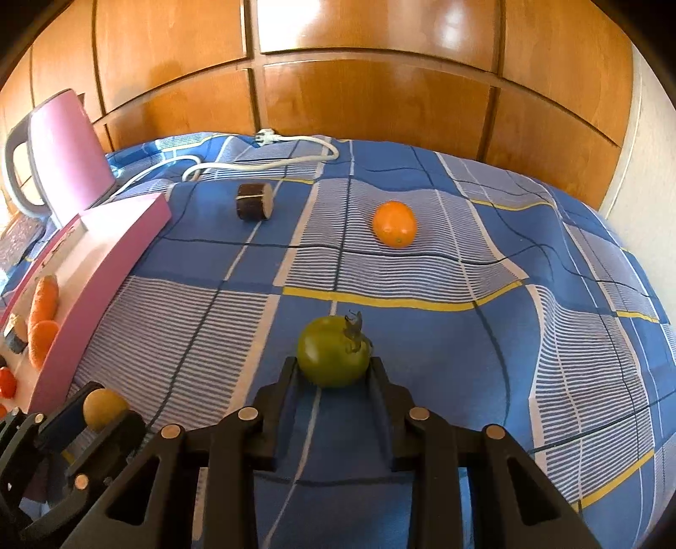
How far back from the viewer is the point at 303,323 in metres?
0.148

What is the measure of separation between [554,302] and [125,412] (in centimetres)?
26.4

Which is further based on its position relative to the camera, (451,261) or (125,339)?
(451,261)

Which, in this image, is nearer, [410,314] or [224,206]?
[410,314]

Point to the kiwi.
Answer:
(104,408)

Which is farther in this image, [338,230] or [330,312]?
[338,230]

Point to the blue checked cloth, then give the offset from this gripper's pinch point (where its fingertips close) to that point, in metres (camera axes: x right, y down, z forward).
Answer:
(422, 338), offset (0.050, -0.011, 0.011)

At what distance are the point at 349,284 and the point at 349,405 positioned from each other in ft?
0.263

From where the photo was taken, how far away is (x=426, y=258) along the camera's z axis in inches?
7.21

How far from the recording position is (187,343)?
0.136 m

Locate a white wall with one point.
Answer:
(650, 168)

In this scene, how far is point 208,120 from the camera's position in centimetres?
34.6

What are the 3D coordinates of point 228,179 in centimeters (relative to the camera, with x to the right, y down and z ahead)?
(-11.6, -12.9, 25.5)

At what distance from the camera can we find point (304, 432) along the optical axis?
0.106 m

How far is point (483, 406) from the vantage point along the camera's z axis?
100 mm

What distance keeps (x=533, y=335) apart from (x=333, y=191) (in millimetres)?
211

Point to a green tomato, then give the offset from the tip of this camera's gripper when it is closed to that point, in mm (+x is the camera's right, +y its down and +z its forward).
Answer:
[332, 356], offset (-1, -11, -25)

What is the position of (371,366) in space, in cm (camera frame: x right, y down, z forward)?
(1.7, 3.2, 11.0)

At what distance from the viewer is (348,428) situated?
0.107 m

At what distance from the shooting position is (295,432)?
10.6cm

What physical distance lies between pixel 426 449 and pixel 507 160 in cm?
49.3
